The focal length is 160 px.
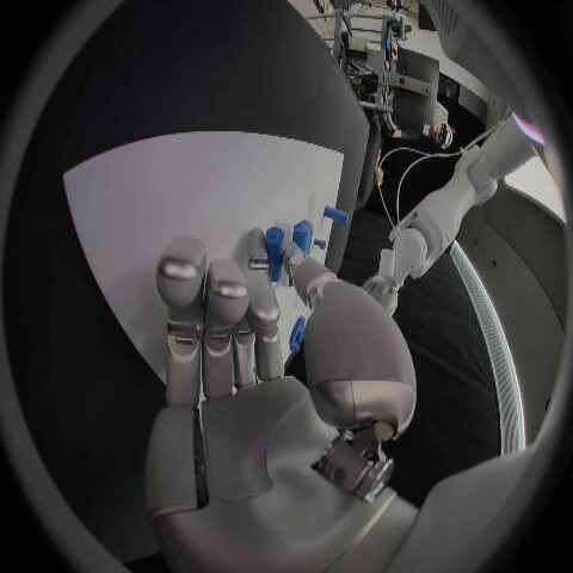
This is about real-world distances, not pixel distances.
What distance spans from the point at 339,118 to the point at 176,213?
0.29m

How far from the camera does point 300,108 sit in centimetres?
13.1

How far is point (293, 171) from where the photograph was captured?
153 mm

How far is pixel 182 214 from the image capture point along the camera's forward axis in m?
0.08

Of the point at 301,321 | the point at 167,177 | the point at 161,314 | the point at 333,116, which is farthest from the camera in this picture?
the point at 301,321

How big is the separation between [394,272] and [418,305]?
1.26 meters

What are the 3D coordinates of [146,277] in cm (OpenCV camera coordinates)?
(-7.7, -0.4, 7.1)

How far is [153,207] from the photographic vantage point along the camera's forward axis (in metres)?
0.06

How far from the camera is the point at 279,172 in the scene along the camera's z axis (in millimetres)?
138

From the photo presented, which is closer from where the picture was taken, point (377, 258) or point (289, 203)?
point (289, 203)

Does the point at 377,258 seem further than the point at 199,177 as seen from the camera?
Yes

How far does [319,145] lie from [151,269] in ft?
0.76

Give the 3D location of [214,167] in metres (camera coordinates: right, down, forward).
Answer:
(-0.043, -0.060, 0.086)

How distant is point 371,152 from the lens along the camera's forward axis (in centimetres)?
105.1

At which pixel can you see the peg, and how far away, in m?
(297, 334), 0.360 m

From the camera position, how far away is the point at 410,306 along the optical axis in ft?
3.73

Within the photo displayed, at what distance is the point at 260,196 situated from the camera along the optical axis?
12.9 cm

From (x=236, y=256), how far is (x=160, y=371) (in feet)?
0.32
